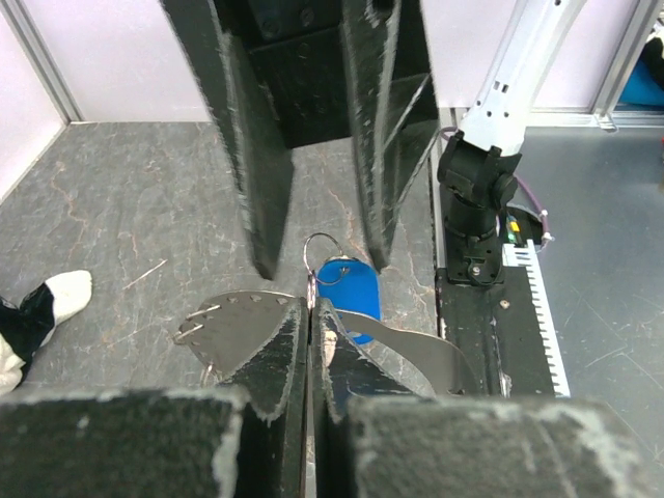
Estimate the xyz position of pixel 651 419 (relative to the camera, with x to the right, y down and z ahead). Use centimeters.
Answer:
(31.5, 16.9, 45.0)

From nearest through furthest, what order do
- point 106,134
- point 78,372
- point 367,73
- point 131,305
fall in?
point 367,73 → point 78,372 → point 131,305 → point 106,134

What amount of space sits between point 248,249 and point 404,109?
0.486 m

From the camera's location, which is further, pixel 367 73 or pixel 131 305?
pixel 131 305

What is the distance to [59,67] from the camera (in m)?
0.841

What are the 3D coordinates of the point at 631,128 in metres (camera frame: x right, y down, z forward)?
(0.502, -0.203, 0.766)

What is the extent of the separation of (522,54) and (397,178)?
36.6 centimetres

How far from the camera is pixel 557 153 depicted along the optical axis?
73.3 centimetres

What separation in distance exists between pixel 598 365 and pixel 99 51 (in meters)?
0.926

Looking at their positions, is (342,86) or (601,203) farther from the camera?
(601,203)

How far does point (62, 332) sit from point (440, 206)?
0.533m

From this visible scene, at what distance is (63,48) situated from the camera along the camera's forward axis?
2.661 ft

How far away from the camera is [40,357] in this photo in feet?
1.730

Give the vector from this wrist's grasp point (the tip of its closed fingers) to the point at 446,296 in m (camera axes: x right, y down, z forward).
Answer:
(0.149, 0.039, 0.411)

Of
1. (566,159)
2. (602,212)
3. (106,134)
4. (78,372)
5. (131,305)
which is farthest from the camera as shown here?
(106,134)

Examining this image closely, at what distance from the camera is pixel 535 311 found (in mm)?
538

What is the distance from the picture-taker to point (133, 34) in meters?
0.778

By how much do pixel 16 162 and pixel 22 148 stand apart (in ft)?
0.109

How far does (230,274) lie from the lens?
601 mm

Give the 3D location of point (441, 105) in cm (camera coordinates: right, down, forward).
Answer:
(20.1, -26.5, 83.3)

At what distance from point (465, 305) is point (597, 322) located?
14.7 cm

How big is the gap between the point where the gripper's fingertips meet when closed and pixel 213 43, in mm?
94

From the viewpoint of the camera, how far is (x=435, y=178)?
0.706 m

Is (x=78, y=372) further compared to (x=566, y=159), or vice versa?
(x=566, y=159)

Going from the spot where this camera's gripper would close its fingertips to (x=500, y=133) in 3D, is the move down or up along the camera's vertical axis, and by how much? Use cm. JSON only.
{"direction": "up", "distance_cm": 14.3}

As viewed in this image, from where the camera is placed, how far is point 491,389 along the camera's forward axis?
48.0 cm

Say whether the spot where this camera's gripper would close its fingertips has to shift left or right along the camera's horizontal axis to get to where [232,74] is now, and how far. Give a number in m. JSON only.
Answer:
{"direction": "left", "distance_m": 0.027}
